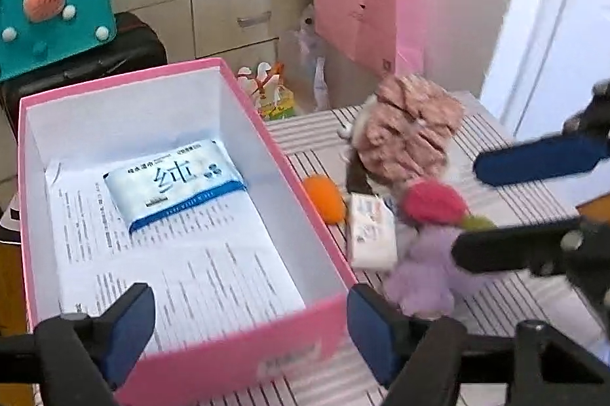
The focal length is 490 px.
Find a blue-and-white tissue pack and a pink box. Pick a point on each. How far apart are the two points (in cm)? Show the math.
Blue-and-white tissue pack: at (177, 181), depth ≈ 48.6 cm
Pink box: at (82, 128), depth ≈ 47.3 cm
Gap in the image plane ≈ 10.9 cm
Depth gap = 48.6 − 47.3 = 1.3 cm
Total distance = √(gap in the image plane² + depth gap²) = √(10.9² + 1.3²) = 11.0 cm
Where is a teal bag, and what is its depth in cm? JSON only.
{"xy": [31, 9], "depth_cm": 77.3}
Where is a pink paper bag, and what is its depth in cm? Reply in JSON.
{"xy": [370, 12], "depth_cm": 95.1}
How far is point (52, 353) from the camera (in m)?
0.09
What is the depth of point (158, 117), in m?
0.50
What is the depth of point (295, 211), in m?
0.37
